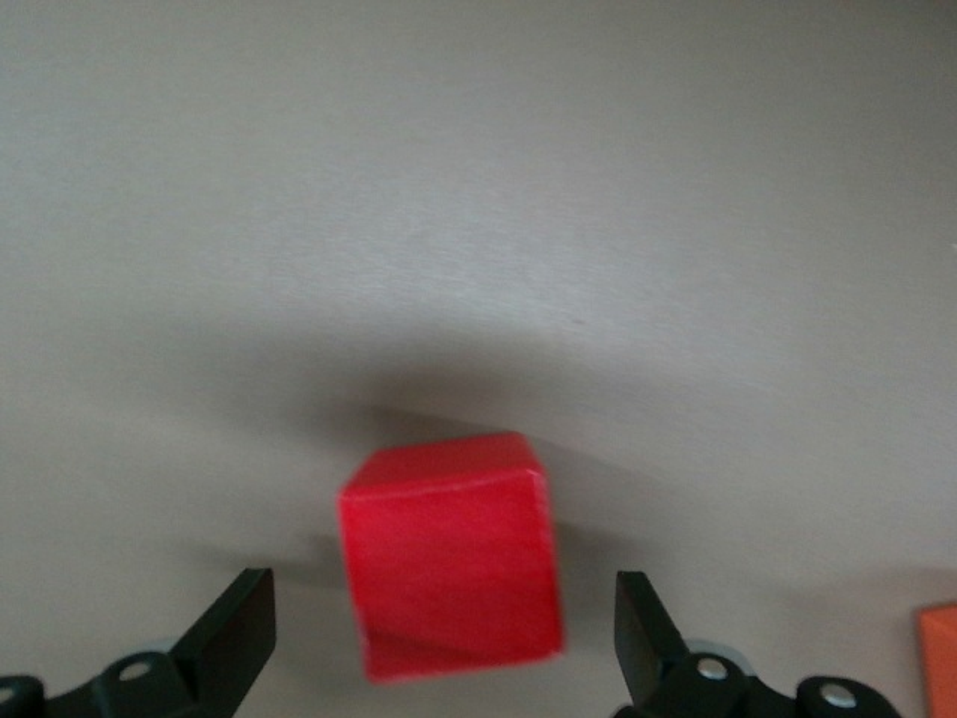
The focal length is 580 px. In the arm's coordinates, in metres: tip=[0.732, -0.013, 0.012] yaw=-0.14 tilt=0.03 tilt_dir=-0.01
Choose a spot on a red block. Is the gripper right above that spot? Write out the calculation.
Red block: at (446, 527)
Spot straight below the gripper: (446, 584)
Gap right in the picture ≈ 0.001 m
Gap up in the picture ≈ 0.025 m
Picture right, in the arm's axes = (cos(yaw), sin(yaw)) = (cos(-0.14), sin(-0.14)) = (0.990, -0.140)
Picture up, in the arm's axes = (-sin(yaw), cos(yaw)) = (0.140, 0.990)
Move = gap right × picture right + gap up × picture up = 0.001 × (0.990, -0.140) + 0.025 × (0.140, 0.990) = (0.004, 0.025) m
Goal = tip + move = (0.732, -0.013) + (0.004, 0.025) = (0.736, 0.012) m
Distance to move = √(0.004² + 0.025²) = 0.025 m
Lined up (within 0.02 m)? 0.025 ≥ 0.02, so no
